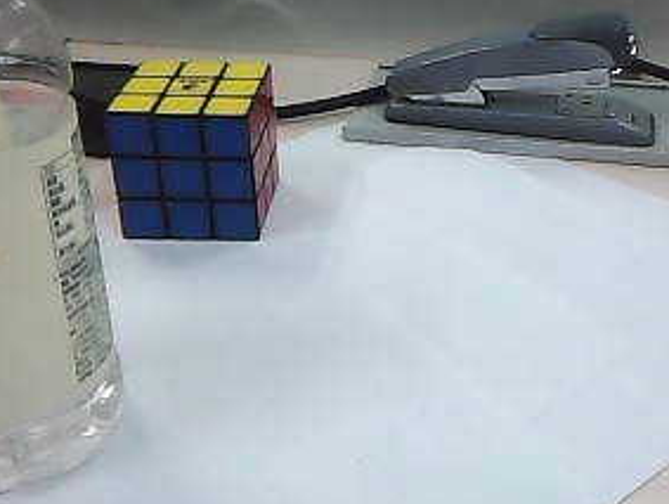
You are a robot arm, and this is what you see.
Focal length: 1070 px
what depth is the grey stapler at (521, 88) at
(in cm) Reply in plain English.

The camera is 51.8 cm from the grey stapler at (521, 88).

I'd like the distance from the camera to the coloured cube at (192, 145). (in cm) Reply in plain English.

Depth: 42.9 cm.

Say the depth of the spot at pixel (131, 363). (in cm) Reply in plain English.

Its depth is about 38.1 cm.

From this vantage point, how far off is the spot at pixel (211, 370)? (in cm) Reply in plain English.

Somewhere near 37.5 cm.

